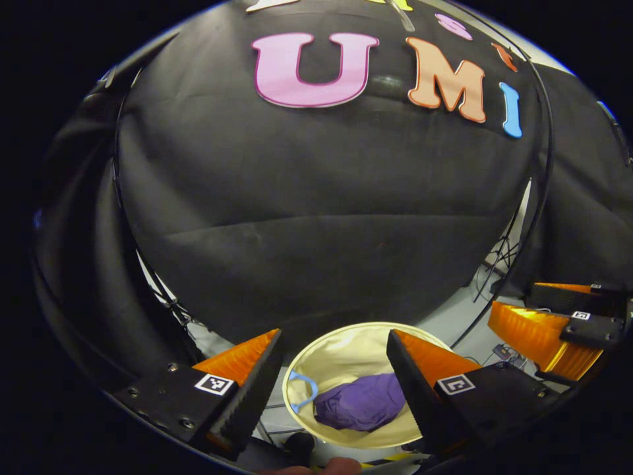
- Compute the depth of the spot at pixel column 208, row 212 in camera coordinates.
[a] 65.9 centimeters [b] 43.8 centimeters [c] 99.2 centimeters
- b
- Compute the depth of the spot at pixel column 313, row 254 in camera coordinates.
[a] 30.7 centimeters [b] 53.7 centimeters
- b
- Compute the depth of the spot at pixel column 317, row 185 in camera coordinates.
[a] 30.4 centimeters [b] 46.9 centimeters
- b
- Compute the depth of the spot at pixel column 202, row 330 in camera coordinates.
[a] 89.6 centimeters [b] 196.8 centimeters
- a
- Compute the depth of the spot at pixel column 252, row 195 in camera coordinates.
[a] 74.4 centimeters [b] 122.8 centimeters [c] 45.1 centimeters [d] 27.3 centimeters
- c
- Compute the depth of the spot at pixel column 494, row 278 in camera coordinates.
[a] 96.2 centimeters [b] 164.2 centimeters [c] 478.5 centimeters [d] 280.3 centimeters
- a
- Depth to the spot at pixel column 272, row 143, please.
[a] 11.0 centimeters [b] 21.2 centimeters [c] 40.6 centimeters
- c
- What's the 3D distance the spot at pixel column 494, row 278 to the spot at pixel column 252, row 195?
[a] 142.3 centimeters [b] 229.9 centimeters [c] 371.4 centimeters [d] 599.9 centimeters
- a
